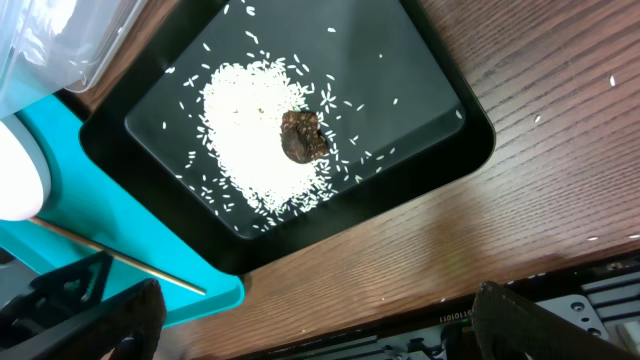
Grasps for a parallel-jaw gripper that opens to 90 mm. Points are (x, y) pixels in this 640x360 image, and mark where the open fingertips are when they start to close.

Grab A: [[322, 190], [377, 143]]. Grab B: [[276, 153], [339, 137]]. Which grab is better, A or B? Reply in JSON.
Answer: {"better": "B", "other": "misses"}

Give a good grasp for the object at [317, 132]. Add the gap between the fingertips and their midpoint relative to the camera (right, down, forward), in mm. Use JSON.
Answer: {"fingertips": [[276, 145], [332, 130]], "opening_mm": 49, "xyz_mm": [-11, -32, 257]}

